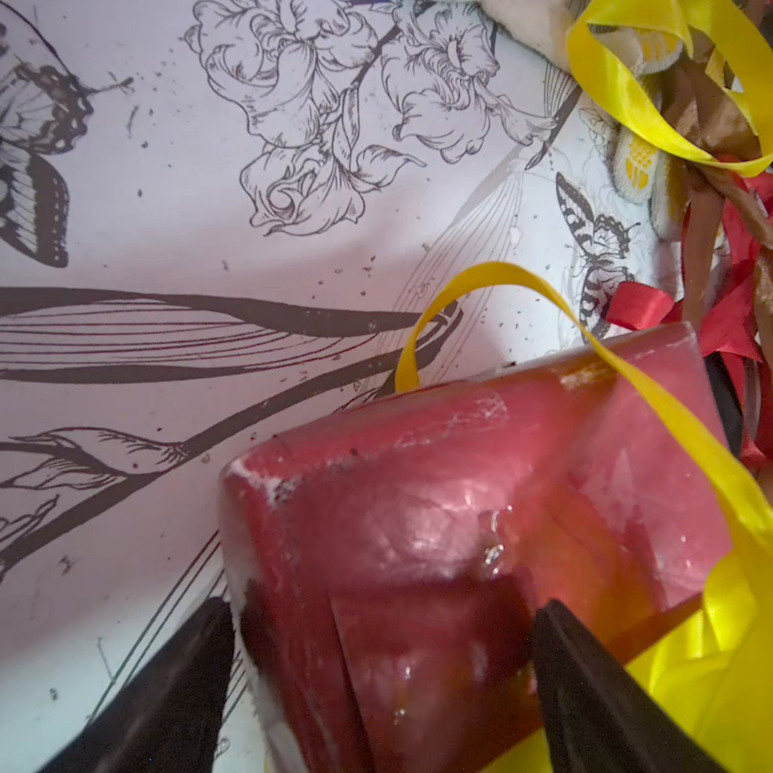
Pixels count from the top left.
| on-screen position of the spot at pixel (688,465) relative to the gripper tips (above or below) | above |
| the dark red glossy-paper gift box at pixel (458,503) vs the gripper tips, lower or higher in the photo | higher |
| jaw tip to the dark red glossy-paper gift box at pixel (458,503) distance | 31 mm |
